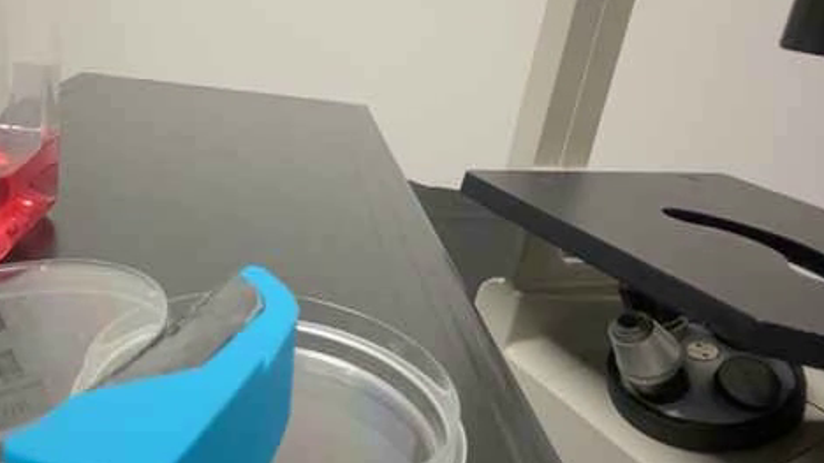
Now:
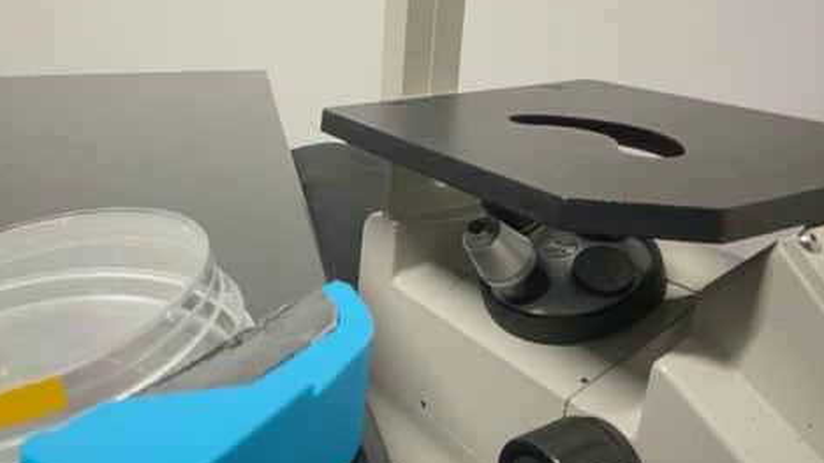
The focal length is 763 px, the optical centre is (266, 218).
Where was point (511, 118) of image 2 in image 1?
[665, 212]
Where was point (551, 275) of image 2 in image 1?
[692, 378]
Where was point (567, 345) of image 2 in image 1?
[700, 453]
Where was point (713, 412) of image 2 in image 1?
out of view
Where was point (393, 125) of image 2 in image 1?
[541, 200]
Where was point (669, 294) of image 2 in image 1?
[809, 416]
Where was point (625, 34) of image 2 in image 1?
[716, 112]
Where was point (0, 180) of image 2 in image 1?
[143, 195]
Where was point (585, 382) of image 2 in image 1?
out of view
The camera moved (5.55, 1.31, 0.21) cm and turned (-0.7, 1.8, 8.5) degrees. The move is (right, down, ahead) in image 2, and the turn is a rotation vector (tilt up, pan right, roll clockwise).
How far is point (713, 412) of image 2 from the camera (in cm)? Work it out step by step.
Match in image 1: out of view, so can't triangulate
Depth ≈ 25.5 cm
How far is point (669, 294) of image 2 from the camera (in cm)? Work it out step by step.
Match in image 1: (809, 416)
Lens distortion: too large to triangulate
Depth ≈ 34.1 cm
